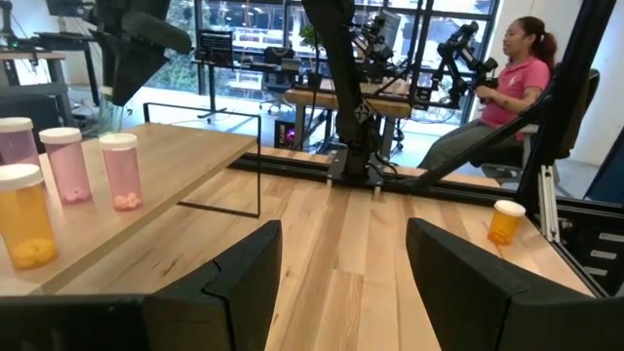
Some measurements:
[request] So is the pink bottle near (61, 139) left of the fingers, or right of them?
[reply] left
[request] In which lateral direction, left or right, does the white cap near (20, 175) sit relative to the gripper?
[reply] left
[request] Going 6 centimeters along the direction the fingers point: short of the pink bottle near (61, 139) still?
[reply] yes
